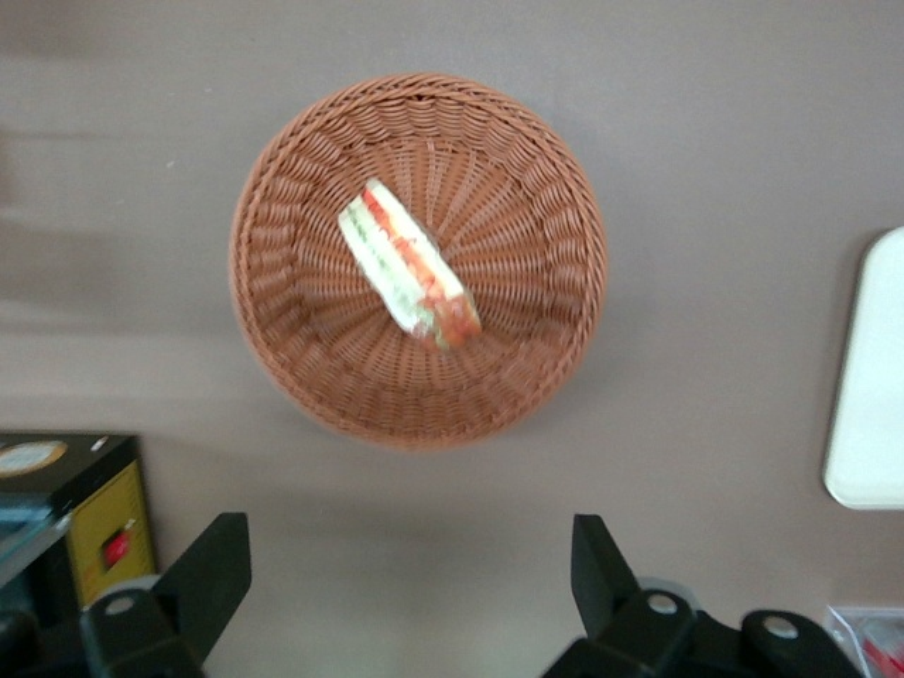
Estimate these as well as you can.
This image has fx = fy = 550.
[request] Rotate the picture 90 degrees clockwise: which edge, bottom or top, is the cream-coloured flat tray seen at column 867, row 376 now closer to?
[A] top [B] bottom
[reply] B
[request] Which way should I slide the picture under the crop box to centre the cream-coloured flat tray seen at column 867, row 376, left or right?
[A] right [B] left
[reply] B
